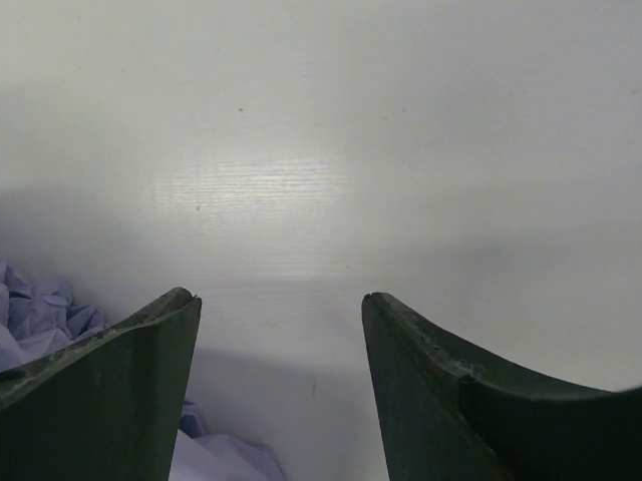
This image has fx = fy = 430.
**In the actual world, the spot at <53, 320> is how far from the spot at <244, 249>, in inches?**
About 7.3 inches, straight-line.

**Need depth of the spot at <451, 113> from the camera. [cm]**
Roughly 36.7 centimetres.

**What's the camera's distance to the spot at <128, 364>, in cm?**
Roughly 8.3 centimetres from the viewpoint.

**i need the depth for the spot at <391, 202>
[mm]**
It's about 377 millimetres away.

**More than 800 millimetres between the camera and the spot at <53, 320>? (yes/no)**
no

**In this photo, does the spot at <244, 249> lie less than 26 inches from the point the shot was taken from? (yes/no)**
yes

